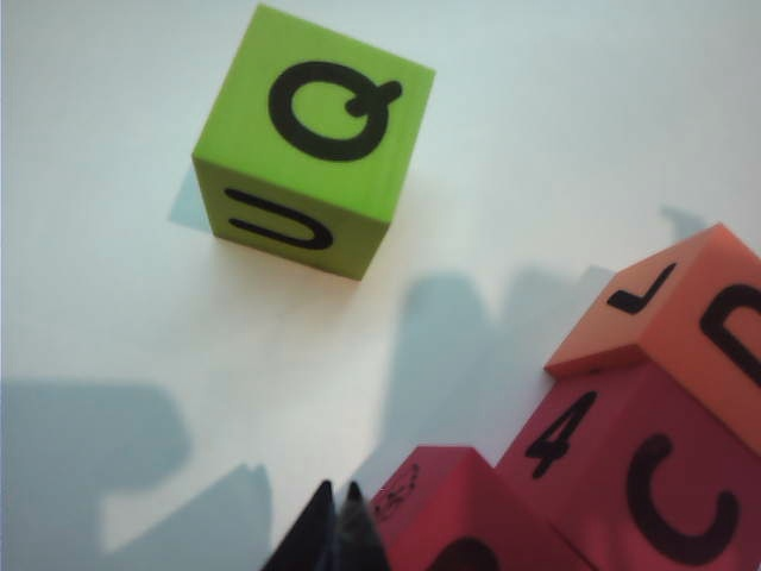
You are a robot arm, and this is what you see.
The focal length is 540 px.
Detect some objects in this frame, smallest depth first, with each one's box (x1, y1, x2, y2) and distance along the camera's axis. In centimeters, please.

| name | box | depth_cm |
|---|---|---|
| red letter cube | [372, 447, 590, 571] | 12.1 |
| red letter cube | [496, 363, 761, 571] | 13.5 |
| green letter cube | [193, 6, 434, 280] | 13.9 |
| orange letter cube | [546, 225, 761, 456] | 15.2 |

